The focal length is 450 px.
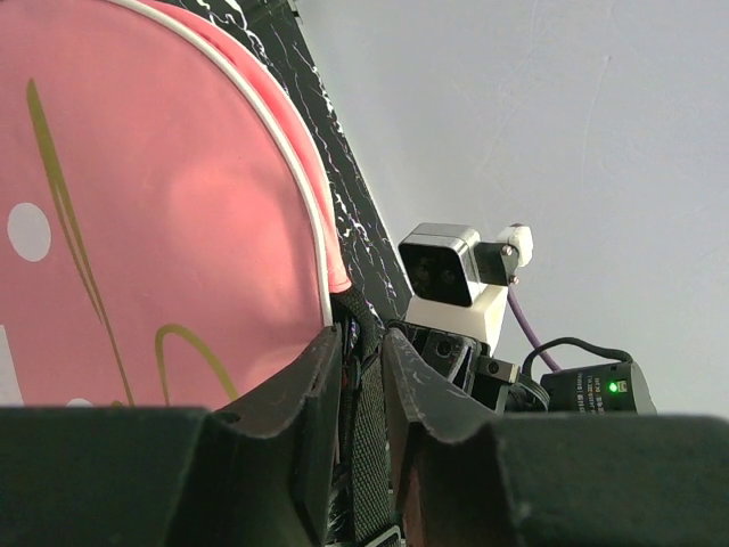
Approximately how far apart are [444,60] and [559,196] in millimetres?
247

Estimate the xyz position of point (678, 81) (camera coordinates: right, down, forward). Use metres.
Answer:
(0.365, -0.230, 0.514)

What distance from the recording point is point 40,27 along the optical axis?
0.14 m

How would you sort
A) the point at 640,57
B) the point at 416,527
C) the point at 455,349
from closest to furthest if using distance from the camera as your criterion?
the point at 416,527 → the point at 455,349 → the point at 640,57

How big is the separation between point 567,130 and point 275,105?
549 mm

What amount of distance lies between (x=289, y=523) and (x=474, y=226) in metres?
0.67

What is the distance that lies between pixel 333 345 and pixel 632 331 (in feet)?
2.31

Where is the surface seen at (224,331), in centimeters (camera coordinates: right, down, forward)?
(-4.9, 1.9, 15.5)

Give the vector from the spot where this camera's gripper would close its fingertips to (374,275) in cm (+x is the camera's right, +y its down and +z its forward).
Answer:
(1.3, -2.3, 48.4)

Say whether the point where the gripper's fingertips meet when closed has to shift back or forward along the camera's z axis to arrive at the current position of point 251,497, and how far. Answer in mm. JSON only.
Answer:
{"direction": "back", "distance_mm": 96}

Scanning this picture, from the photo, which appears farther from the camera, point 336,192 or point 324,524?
point 336,192

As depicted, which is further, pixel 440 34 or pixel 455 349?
pixel 440 34

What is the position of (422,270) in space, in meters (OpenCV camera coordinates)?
(0.032, -0.004, 0.257)

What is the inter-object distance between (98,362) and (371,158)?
57.2cm

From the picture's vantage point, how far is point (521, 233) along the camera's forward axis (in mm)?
243

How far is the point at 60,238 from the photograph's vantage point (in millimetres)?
161

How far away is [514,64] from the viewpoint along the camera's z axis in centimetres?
56.9

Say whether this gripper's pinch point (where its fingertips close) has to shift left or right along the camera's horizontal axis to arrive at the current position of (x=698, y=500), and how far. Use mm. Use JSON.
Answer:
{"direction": "right", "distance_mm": 24}

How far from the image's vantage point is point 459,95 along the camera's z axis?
61.1 cm

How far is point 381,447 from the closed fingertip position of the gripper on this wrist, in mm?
64

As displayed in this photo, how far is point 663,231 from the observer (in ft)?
1.95

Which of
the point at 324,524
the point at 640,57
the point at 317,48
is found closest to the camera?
the point at 324,524

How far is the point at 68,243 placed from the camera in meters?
0.16

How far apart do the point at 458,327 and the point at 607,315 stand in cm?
54.4

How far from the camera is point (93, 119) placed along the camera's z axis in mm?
149

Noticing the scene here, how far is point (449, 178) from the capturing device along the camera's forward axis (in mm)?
675
